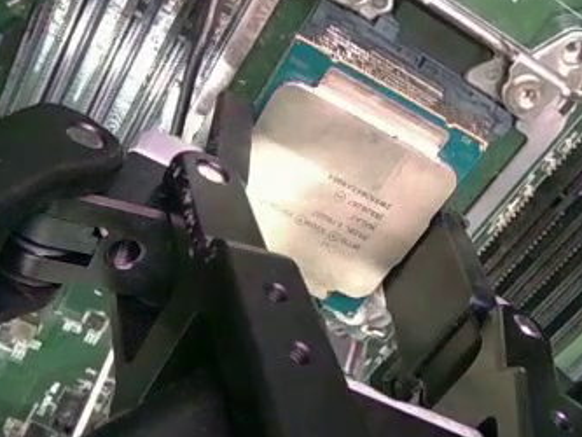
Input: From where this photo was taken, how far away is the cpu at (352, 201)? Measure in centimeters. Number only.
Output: 14.6
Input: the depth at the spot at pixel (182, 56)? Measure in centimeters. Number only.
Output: 15.5
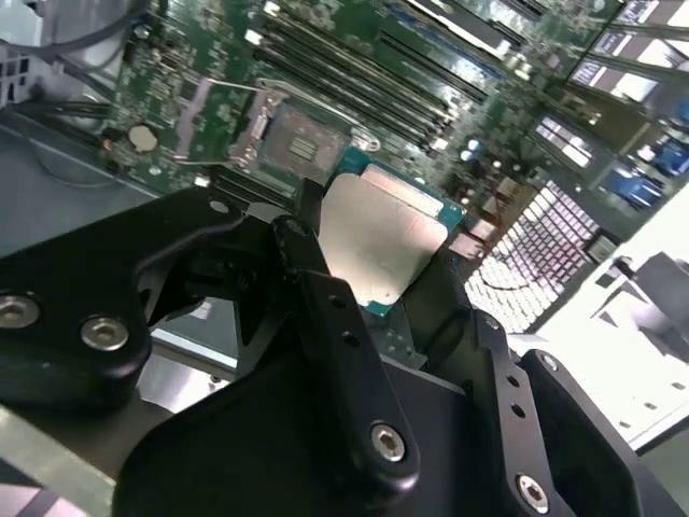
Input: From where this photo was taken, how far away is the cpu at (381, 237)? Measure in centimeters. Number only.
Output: 14.2
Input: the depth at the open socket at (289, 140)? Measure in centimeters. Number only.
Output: 32.9
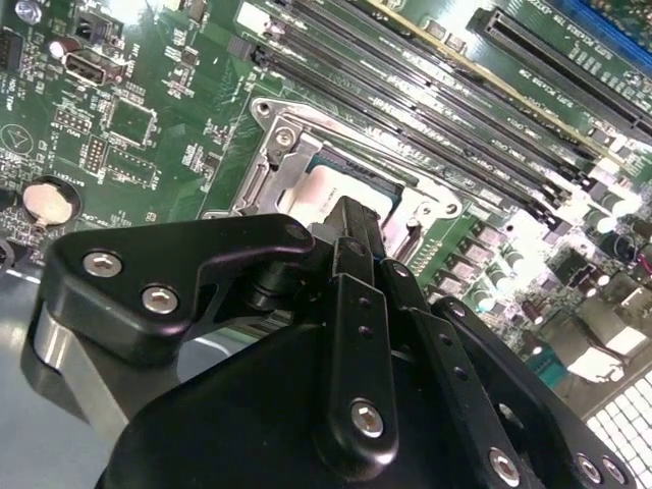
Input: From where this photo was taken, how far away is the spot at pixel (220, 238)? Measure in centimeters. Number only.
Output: 9.3
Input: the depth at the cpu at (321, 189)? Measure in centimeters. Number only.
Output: 17.3
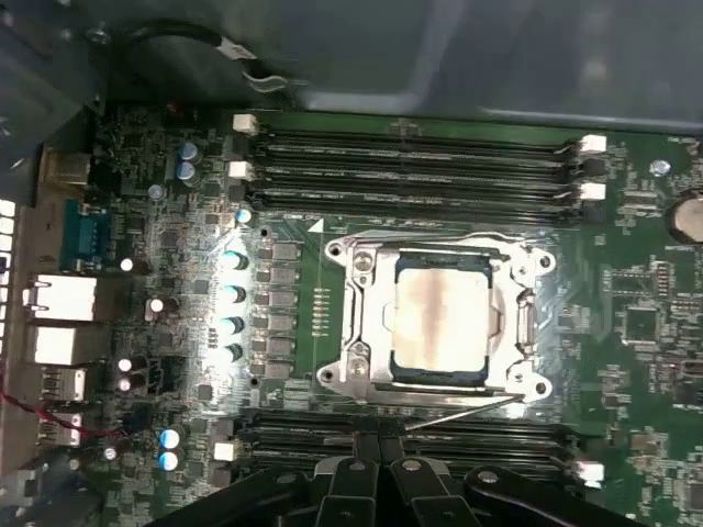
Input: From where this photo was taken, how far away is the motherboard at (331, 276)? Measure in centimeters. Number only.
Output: 19.7
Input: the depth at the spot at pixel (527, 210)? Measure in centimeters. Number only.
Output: 19.7
